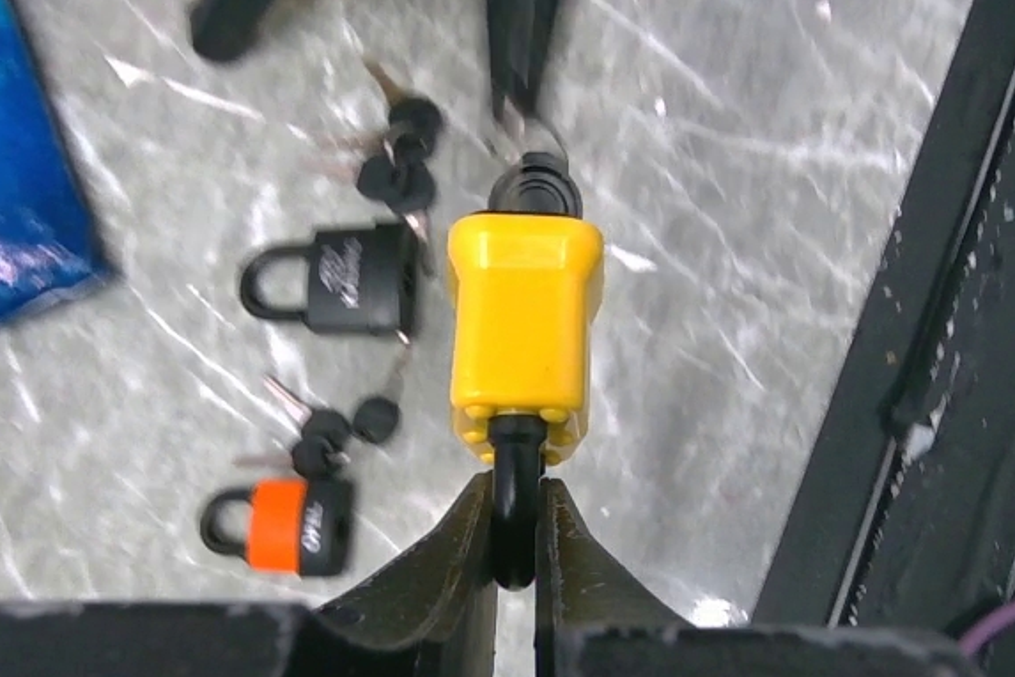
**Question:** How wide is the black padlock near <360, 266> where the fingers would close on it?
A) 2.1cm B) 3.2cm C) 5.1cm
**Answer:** C) 5.1cm

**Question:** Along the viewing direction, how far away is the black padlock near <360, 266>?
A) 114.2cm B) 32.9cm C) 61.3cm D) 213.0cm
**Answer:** B) 32.9cm

